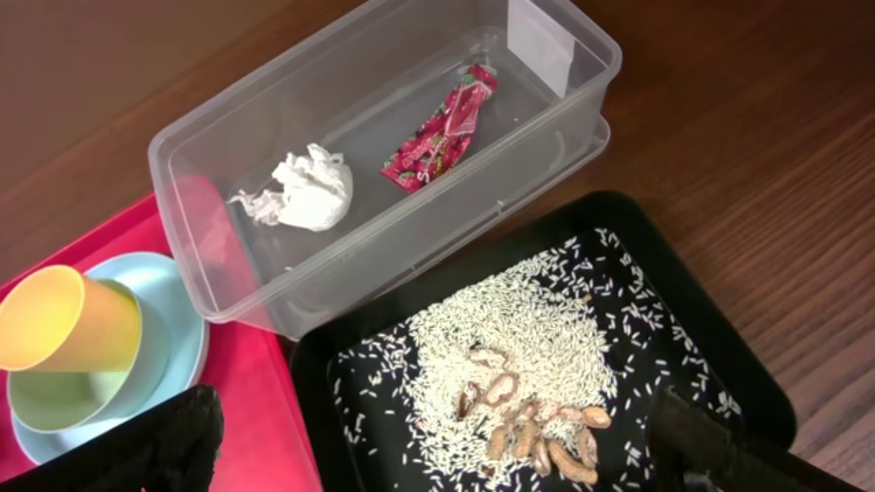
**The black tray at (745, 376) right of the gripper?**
yes

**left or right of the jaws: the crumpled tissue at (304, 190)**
left

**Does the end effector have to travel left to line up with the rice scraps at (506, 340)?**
no

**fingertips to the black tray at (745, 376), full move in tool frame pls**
7.4 inches right, 4.4 inches down and 5.4 inches forward

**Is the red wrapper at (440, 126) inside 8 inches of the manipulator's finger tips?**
no

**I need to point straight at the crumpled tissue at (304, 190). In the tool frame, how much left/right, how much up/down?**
4.3 inches left and 1.6 inches down

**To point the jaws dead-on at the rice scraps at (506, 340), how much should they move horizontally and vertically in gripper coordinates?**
2.0 inches right and 4.9 inches down

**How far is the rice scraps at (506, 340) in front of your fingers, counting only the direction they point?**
7.6 inches

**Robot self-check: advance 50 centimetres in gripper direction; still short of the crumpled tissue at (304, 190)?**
no

